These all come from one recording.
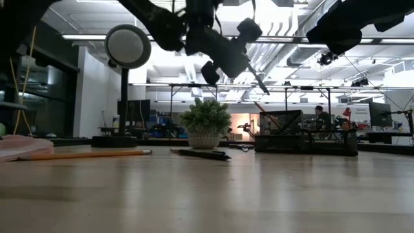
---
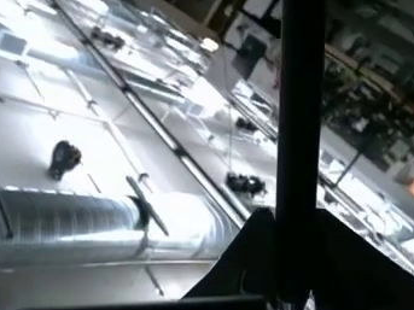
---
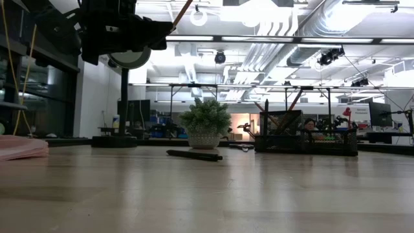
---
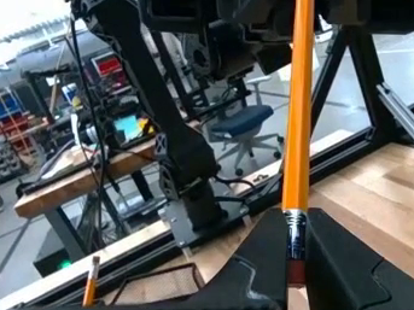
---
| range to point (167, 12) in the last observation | 0.28 m. |
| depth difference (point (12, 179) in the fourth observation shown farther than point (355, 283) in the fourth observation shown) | 5.51 m. |
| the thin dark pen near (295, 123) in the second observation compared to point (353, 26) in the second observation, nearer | The thin dark pen near (295, 123) in the second observation. |
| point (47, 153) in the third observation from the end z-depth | 3.73 m. |
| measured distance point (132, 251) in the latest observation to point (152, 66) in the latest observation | 0.31 m. |
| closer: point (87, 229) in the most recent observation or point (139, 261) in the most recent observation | Point (139, 261) in the most recent observation. |
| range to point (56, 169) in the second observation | 3.62 m. |
